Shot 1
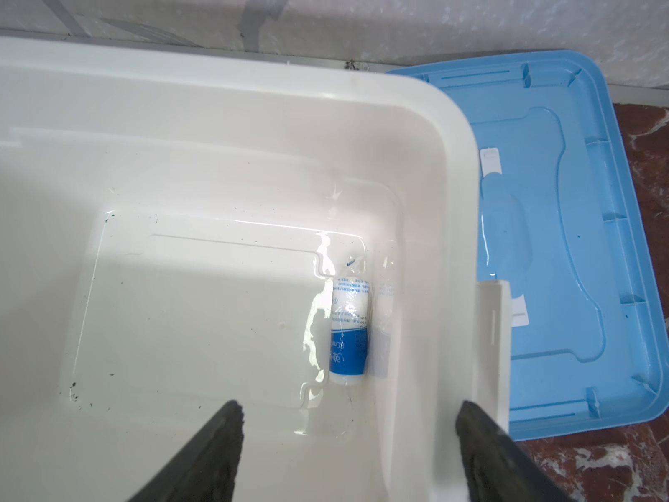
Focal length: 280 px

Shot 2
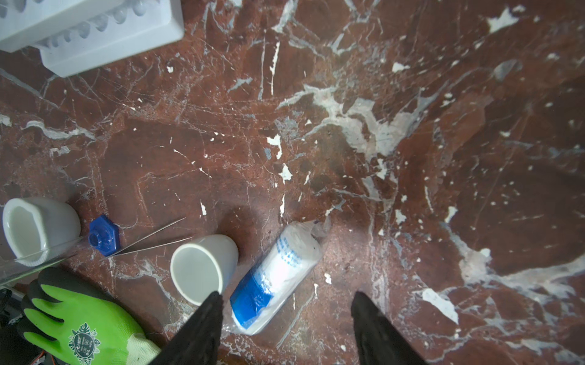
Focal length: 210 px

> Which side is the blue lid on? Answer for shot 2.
Left
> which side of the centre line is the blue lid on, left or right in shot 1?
Right
